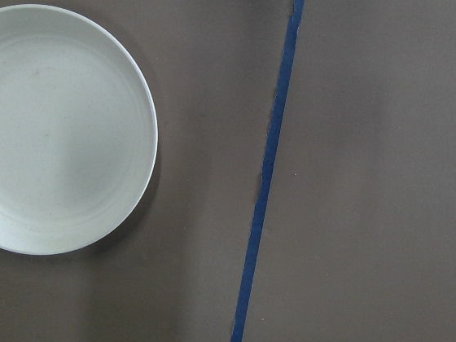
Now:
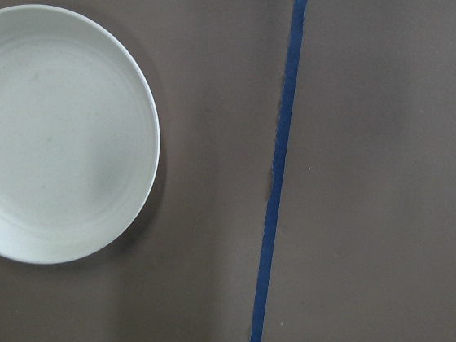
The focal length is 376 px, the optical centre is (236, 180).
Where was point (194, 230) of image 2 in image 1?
[184, 228]
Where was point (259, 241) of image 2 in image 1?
[245, 241]
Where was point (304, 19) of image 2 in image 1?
[297, 36]
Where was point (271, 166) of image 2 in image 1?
[260, 171]
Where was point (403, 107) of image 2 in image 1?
[382, 123]
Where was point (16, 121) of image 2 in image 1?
[14, 115]
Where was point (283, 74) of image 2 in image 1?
[275, 86]
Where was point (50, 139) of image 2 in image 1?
[47, 134]
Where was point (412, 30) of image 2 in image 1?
[394, 54]
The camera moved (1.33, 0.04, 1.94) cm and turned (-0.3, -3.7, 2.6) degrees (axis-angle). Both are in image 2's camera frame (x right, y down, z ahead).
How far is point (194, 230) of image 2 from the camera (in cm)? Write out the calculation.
Match in image 1: (184, 228)
Lens distortion: small
Without the rotation = (184, 228) rotated by (0.3, 3.7, -2.6) degrees = (211, 227)
Shift in x = 211 − 194 = 17 px
Pixels from centre = 211 − 236 = -25 px
Depth = (focal length × move right − pixels from centre × move ahead) ÷ shift = (376 × 1.33 − (-25) × 1.94) ÷ 17 = (500.08 − (-48.5)) ÷ 17 = 548.58 ÷ 17 = 32.3 cm
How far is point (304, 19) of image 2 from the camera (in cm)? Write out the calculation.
Match in image 1: (297, 36)
Lens distortion: small
Without the rotation = (297, 36) rotated by (0.3, 3.7, -2.6) degrees = (316, 29)
Shift in x = 316 − 304 = 12 px
Pixels from centre = 316 − 236 = 80 px
Depth = (focal length × move right − pixels from centre × move ahead) ÷ shift = (376 × 1.33 − 80 × 1.94) ÷ 12 = (500.08 − 155.2) ÷ 12 = 344.88 ÷ 12 = 28.7 cm
